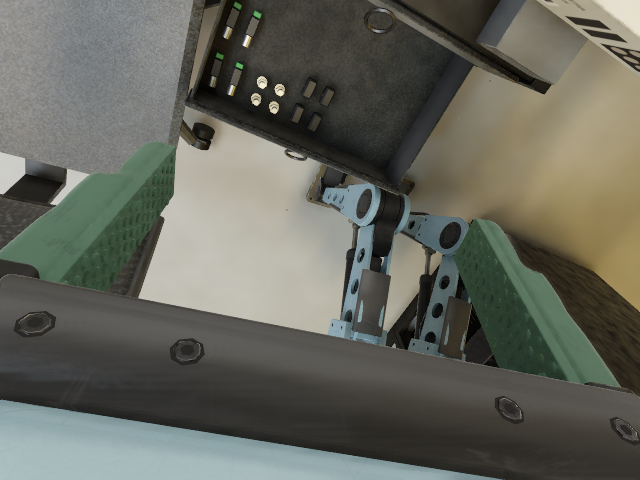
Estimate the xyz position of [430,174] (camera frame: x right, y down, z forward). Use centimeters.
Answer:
(36.4, -21.6, 133.6)

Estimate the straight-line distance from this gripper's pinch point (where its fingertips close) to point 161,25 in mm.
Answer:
612

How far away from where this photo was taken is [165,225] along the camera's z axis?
130.9 centimetres

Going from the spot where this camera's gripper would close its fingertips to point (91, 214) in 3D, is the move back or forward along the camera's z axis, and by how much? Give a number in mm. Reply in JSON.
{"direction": "back", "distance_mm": 55}

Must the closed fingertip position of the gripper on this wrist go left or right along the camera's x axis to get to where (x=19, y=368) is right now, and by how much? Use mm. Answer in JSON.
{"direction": "left", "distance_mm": 39}

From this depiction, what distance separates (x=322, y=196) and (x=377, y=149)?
0.43 meters

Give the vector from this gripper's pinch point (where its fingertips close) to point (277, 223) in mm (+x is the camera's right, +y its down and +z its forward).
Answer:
(-145, -43, 1208)

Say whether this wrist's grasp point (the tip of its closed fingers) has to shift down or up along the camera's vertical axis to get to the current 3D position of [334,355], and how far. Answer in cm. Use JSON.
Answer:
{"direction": "down", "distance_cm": 3.1}

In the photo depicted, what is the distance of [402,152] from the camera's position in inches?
31.20

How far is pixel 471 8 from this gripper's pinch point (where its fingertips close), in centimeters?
47.5

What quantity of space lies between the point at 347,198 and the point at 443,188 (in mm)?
544

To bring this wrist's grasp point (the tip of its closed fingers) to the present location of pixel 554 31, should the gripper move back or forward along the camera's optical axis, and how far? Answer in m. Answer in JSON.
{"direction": "forward", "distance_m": 0.319}

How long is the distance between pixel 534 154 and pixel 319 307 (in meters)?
0.93

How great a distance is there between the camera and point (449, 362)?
0.07 m

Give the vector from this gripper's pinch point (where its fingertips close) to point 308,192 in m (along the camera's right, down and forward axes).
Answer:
(-0.039, -0.138, 1.138)

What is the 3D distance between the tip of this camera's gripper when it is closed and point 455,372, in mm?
94

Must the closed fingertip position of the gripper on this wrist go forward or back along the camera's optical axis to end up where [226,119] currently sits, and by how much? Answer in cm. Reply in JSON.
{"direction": "forward", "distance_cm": 49.8}

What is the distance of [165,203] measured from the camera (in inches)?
5.56

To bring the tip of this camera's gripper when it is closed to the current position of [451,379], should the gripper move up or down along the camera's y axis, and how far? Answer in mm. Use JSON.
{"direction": "down", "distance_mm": 35}

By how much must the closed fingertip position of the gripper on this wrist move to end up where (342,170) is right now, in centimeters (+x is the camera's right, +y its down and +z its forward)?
(3.8, -11.2, 57.3)
